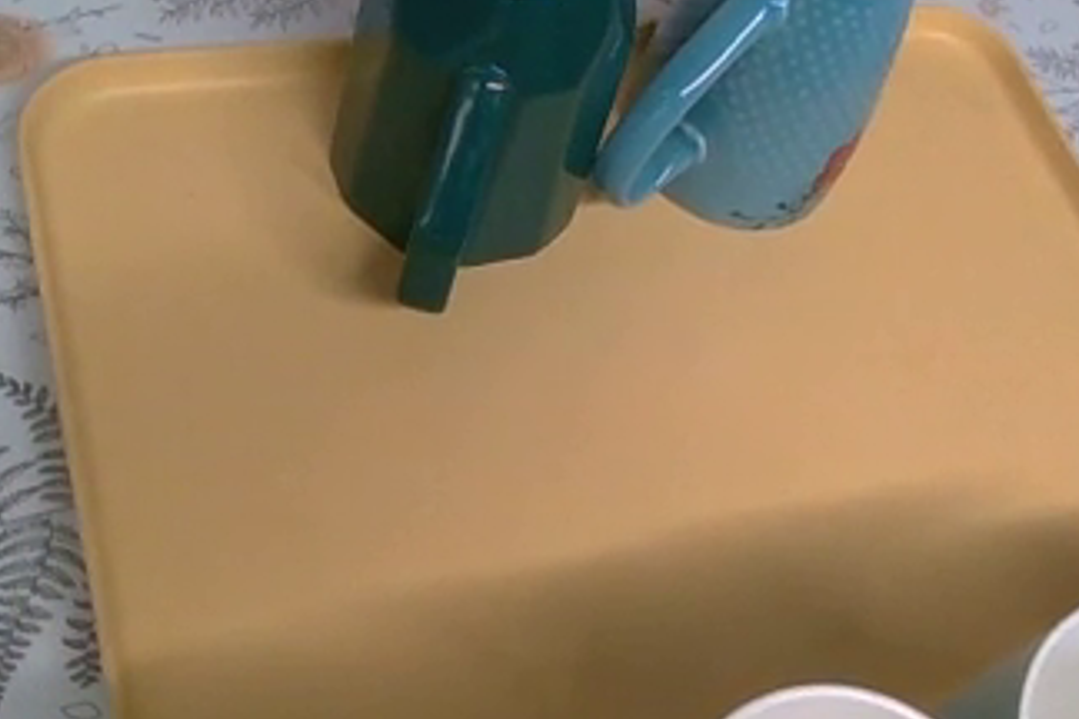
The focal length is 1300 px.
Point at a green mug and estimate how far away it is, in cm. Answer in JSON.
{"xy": [497, 4], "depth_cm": 33.5}
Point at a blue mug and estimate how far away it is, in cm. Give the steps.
Position in the image: (784, 28)
Edge pixels: (678, 8), (874, 106)
Size in the image = √((874 - 678)² + (106 - 8)²) = 219 px
Physical size ≈ 7.1 cm
Depth = focal length · physical size / size in the image = 1300 · 7.1 / 219 = 42.1 cm
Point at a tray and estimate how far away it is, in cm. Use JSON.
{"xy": [481, 550], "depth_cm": 36.9}
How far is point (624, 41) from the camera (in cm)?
37.3
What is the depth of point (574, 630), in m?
0.364
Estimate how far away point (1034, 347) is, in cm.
46.4
